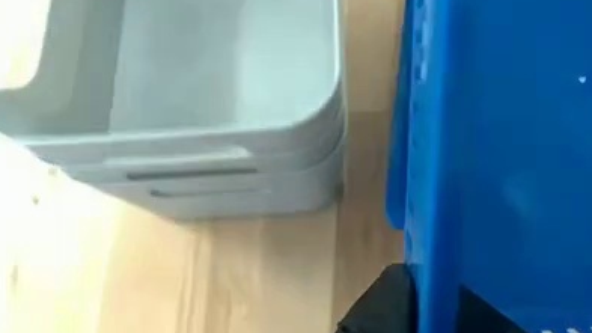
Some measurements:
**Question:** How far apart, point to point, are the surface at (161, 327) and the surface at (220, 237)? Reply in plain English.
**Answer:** Straight-line distance, the surface at (161, 327) to the surface at (220, 237): 6.0 cm.

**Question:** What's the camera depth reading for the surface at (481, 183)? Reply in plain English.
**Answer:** The surface at (481, 183) has a depth from the camera of 17.9 cm.

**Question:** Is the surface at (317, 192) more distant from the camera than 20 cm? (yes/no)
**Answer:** yes

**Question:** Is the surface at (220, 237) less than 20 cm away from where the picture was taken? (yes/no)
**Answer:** no

